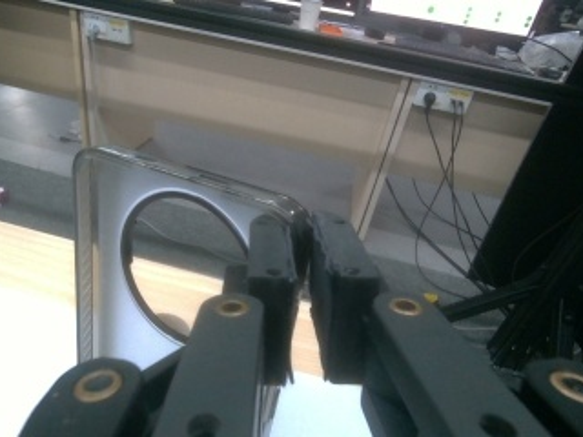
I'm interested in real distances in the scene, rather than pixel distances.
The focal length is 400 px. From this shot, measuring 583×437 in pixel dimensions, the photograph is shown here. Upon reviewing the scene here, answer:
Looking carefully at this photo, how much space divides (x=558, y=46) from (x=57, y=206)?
6.309 feet

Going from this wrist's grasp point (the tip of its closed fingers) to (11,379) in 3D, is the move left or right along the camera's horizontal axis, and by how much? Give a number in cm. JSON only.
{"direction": "left", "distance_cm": 18.0}

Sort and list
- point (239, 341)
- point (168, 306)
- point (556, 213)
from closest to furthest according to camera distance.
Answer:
point (239, 341)
point (168, 306)
point (556, 213)

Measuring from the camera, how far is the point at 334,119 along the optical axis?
4.794ft

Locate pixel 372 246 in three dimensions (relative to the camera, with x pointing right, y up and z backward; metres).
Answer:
(0.336, -0.119, -1.692)

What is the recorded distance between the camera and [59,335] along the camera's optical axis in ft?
0.900

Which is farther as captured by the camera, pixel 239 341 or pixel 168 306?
pixel 168 306

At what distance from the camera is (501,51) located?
1.520m

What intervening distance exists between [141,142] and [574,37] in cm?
189.1

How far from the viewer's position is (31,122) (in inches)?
82.88

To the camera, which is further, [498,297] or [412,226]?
[412,226]

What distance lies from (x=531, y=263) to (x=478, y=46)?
2.819ft

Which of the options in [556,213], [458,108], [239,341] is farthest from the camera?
[458,108]

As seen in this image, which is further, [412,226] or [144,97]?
[412,226]

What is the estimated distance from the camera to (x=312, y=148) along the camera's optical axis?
1539 mm

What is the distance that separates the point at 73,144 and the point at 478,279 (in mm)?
1946

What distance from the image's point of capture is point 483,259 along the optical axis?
1.293m

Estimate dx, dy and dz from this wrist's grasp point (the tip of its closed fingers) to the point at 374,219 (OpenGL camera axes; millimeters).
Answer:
(378, 2, -1754)

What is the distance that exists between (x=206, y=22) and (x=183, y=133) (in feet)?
4.872

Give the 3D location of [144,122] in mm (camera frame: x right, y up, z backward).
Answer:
(-780, 508, -2051)

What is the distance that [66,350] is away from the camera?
265mm

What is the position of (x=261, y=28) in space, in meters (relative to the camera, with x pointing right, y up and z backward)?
(-0.068, 0.422, -0.875)

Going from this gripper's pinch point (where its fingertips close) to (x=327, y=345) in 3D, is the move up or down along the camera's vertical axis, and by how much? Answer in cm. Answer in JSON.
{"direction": "down", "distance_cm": 1.8}

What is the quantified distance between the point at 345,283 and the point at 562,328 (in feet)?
4.028

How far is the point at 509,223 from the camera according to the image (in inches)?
47.33

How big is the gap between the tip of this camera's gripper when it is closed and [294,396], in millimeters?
198

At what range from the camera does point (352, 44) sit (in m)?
0.858
